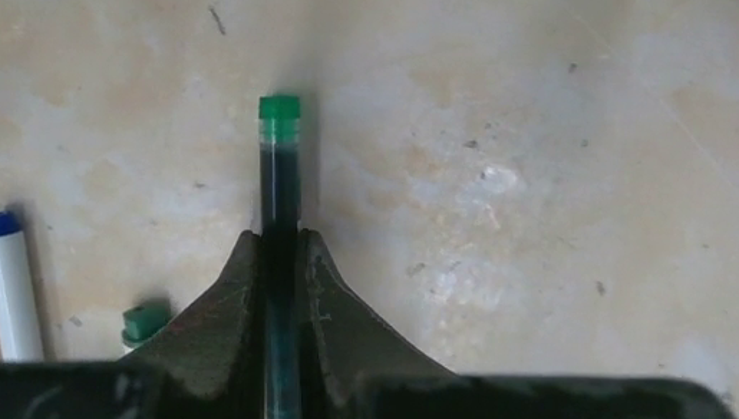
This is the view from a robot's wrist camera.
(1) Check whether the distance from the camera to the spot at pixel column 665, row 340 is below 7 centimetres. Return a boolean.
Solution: False
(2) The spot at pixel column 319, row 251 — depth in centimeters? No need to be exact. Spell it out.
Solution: Thirteen centimetres.
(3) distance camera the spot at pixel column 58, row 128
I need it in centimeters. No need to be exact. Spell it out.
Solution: Fourteen centimetres.
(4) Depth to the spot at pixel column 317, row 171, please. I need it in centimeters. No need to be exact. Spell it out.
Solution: Fifteen centimetres.
